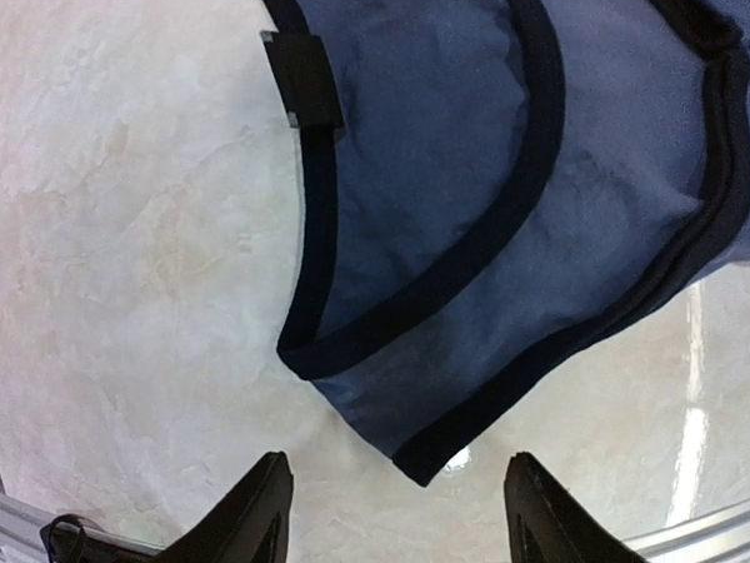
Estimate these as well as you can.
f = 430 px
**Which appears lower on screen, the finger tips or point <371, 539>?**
Point <371, 539>.

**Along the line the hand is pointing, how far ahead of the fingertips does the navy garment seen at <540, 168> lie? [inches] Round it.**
4 inches.

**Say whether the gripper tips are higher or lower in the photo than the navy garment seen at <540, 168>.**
Lower.

